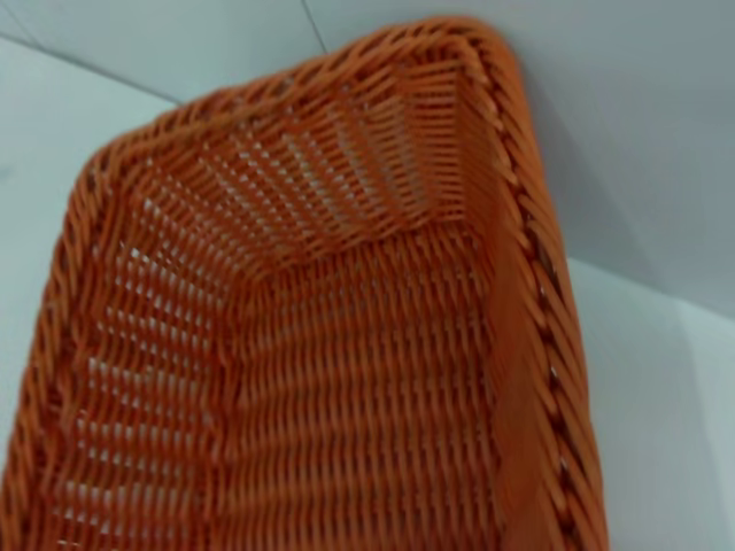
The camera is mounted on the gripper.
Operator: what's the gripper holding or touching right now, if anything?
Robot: nothing that can be seen
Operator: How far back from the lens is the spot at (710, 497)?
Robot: around 26.8 centimetres
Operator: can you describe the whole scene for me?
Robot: an orange-brown woven basket with a thick braided rim takes up most of the view, seen from above at an angle. it's sitting on a pale surface with plain whitish-grey panels behind and beside it. the picture is a bit blurry and the near end of the basket is cut off at the bottom.
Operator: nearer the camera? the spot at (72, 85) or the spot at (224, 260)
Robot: the spot at (224, 260)
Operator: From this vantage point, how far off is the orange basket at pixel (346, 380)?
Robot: around 34.2 centimetres
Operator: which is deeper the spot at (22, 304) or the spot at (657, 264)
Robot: the spot at (22, 304)
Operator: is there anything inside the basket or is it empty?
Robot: the part of the basket in view looks empty.
